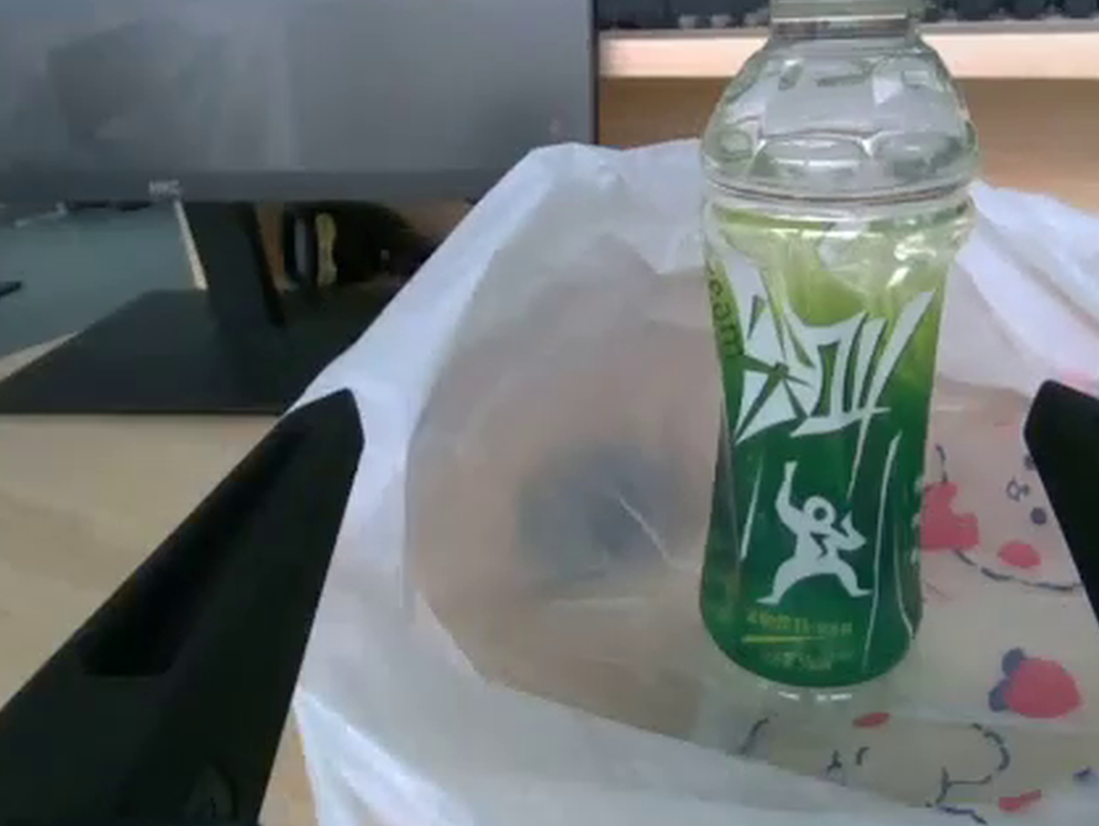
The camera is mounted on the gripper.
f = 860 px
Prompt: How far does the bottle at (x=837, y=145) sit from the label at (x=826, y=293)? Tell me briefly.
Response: Roughly 3.0 centimetres.

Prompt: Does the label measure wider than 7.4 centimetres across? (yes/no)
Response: no

